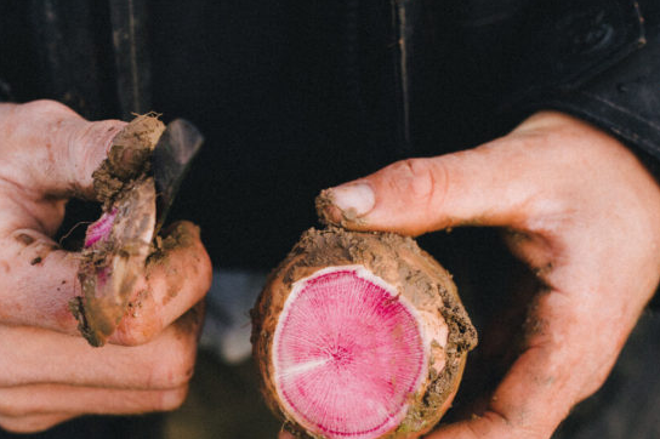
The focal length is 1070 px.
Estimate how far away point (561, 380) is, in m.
0.477
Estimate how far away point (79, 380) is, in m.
0.486
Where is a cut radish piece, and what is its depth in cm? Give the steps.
Pixel: (118, 232)
Edges: (94, 343), (144, 115)
Size in the image = sqrt((144 - 94)^2 + (343 - 115)^2) = 233 px
Real size ≈ 9.0 cm
Depth = focal length * real size / size in the image = 1070 * 9.0 / 233 = 41.3 cm
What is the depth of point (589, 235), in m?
0.474
